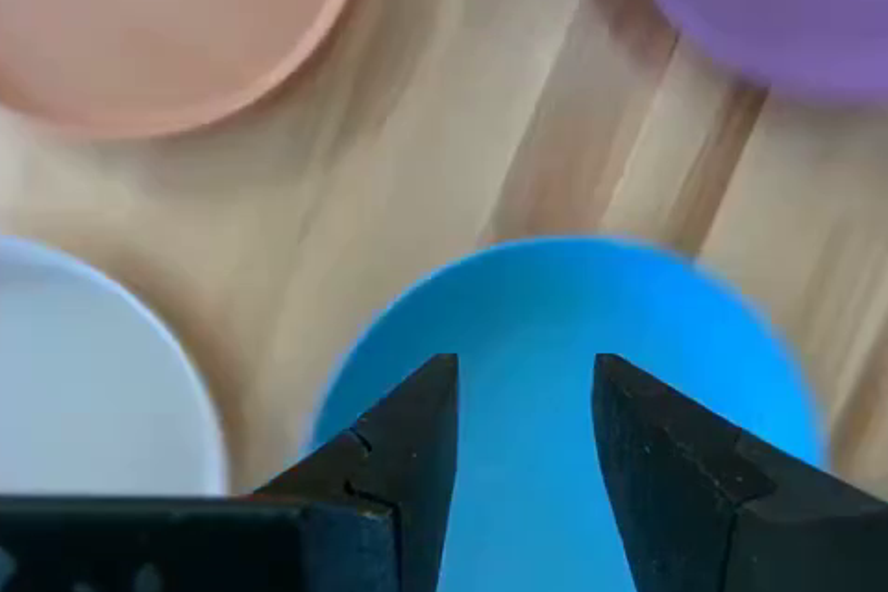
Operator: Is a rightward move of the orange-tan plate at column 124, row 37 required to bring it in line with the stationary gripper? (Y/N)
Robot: Y
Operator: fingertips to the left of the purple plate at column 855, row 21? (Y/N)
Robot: Y
